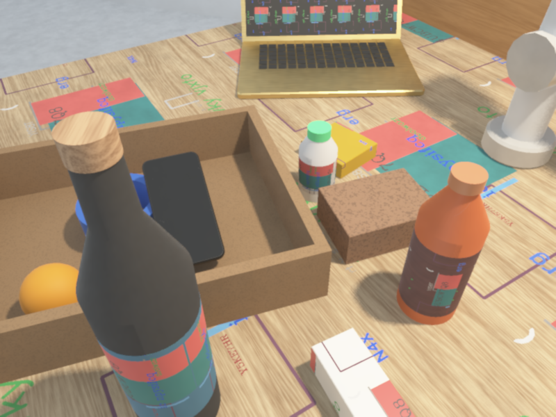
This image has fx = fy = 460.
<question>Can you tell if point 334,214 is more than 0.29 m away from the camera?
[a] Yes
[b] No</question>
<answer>a</answer>
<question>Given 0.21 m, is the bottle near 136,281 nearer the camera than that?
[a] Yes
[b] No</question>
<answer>b</answer>
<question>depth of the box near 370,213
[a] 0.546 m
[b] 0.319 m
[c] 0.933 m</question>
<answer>a</answer>
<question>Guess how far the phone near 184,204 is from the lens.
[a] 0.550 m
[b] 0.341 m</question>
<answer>a</answer>
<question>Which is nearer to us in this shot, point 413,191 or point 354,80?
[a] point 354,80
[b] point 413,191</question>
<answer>b</answer>
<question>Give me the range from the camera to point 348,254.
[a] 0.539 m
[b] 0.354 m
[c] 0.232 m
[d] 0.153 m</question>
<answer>a</answer>
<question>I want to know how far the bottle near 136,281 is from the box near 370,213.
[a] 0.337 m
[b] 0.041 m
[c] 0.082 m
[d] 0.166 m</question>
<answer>a</answer>
